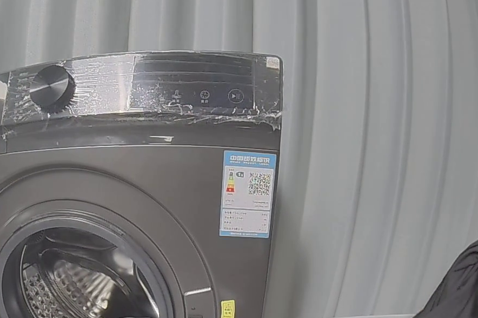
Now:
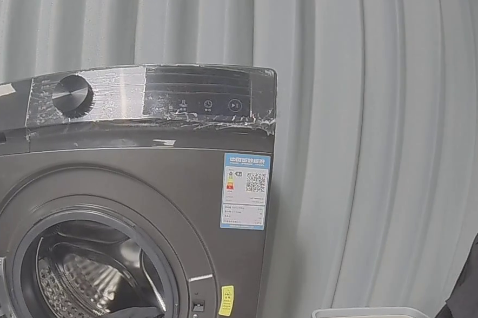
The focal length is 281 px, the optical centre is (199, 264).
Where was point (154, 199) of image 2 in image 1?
[145, 204]
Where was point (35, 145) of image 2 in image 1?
[14, 145]
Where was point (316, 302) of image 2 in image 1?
[320, 310]
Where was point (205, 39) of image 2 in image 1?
[202, 33]
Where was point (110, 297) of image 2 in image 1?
[103, 305]
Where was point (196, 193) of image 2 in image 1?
[192, 196]
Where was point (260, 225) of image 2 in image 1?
[265, 233]
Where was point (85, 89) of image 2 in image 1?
[66, 81]
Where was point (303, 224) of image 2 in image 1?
[306, 226]
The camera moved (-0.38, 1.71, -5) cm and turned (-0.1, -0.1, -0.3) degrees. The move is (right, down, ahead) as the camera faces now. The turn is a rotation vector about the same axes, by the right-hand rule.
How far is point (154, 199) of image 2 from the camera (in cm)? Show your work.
Match in image 1: (145, 204)
Lens distortion: small
With the camera's turn undone = (145, 204) rotated by (0.1, 0.1, 0.3) degrees = (146, 203)
Shift in x = 146 − 154 = -8 px, too small to triangulate
Estimated depth ≈ 42.5 cm
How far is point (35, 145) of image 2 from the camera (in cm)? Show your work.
Match in image 1: (14, 145)
Lens distortion: too large to triangulate
Estimated depth ≈ 39.3 cm
